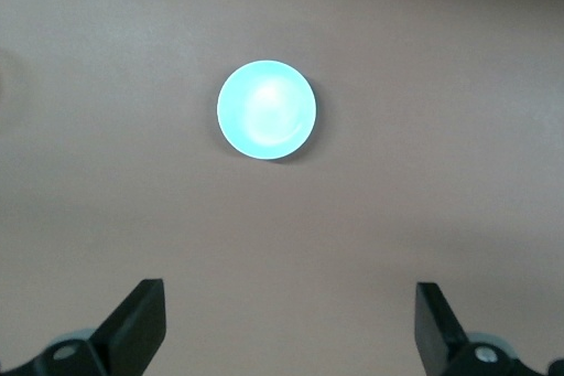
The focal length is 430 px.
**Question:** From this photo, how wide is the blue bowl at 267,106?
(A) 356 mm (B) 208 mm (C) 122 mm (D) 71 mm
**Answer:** (C) 122 mm

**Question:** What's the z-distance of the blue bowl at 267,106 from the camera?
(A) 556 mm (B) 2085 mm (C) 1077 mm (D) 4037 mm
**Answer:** (A) 556 mm

